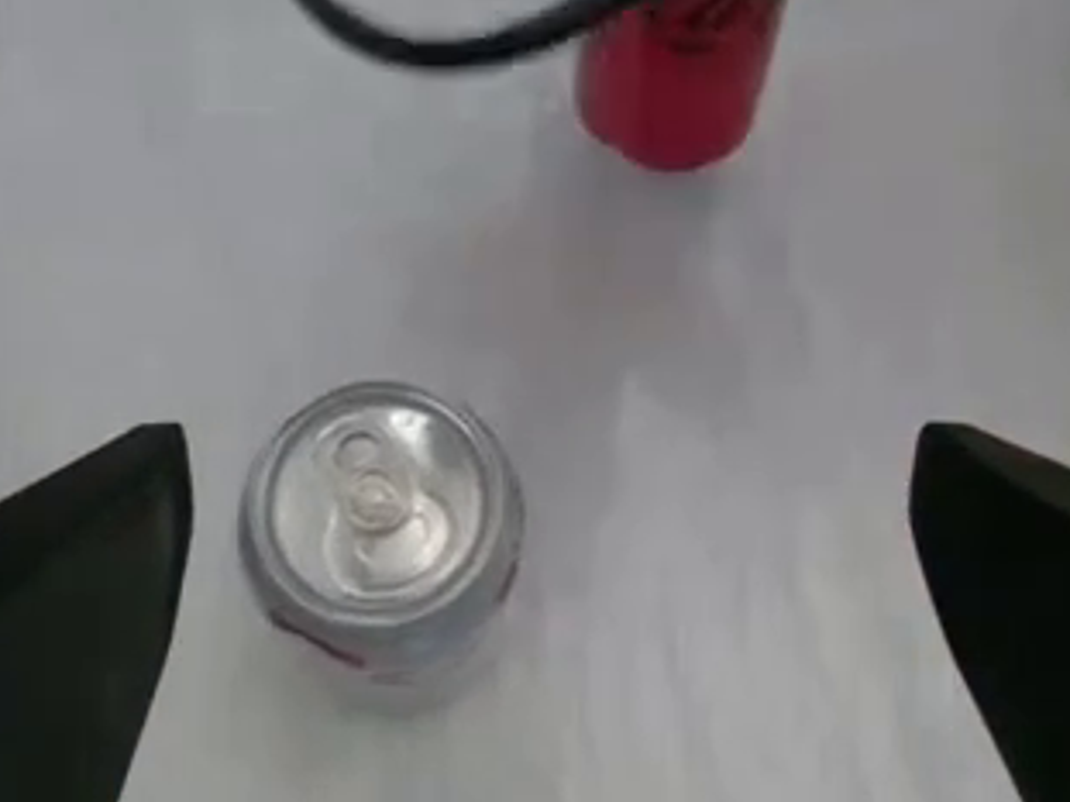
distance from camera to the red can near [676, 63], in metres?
0.34 m.
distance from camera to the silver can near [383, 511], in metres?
0.24 m.
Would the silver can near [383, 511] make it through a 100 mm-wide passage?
Yes.
